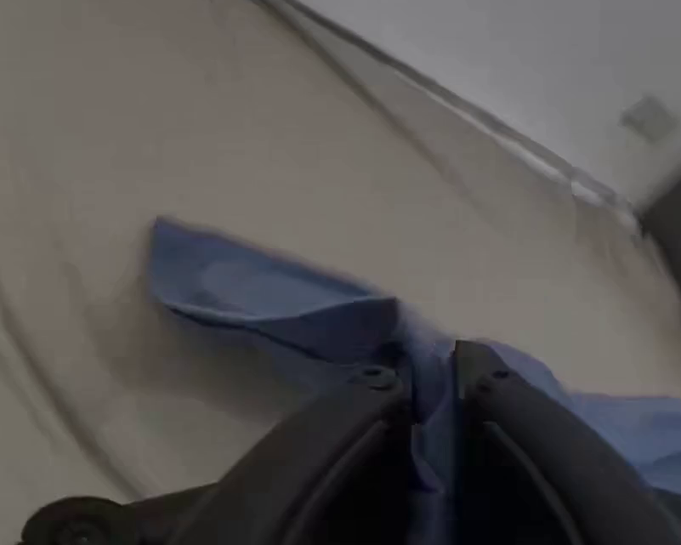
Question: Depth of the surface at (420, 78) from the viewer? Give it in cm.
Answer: The surface at (420, 78) appears at a camera distance of 99.2cm.

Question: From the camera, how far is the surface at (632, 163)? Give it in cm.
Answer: The distance from the camera to the surface at (632, 163) is 115.5cm.

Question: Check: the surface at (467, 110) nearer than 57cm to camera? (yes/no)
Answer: No

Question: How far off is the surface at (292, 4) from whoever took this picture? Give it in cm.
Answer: The camera is separated from the surface at (292, 4) by 90.1cm.

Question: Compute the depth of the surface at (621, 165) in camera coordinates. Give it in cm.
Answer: Measured from the camera, the surface at (621, 165) is 116.5cm away.

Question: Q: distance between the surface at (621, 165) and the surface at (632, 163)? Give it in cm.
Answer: Measured in 3D, the distance from the surface at (621, 165) to the surface at (632, 163) is 3.4cm.

